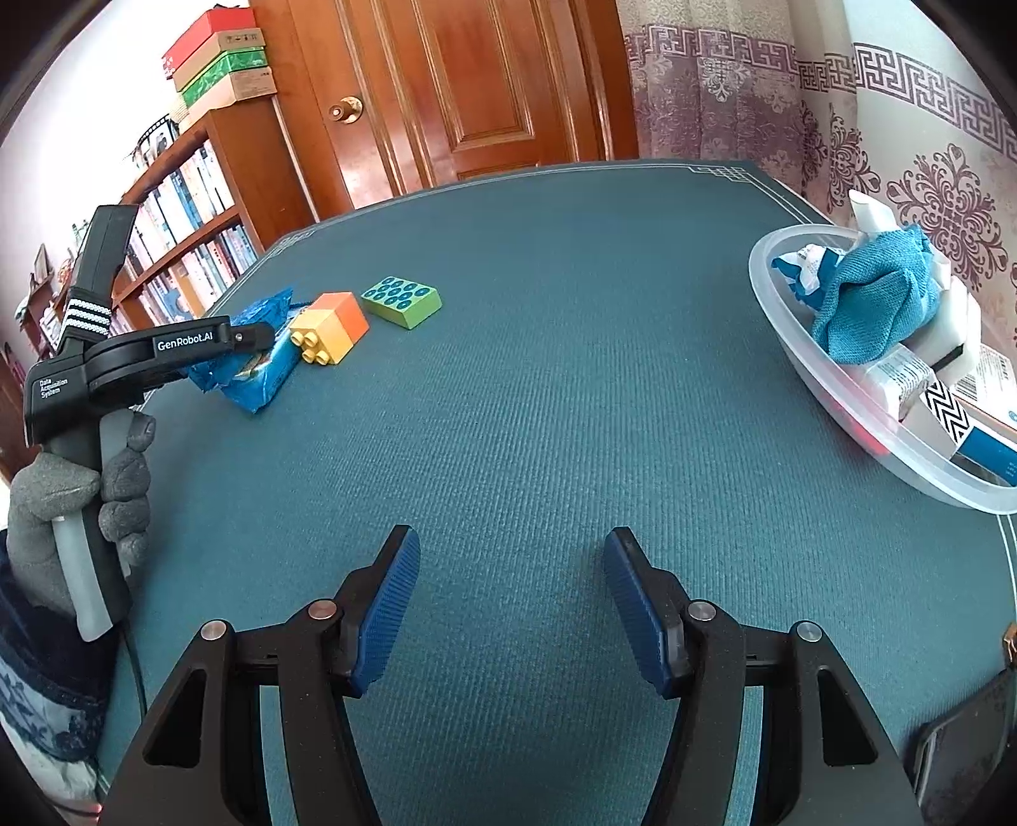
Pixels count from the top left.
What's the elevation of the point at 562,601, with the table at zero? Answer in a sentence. It's 0.0 centimetres up.
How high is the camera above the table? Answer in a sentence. The camera is at 12.7 centimetres.
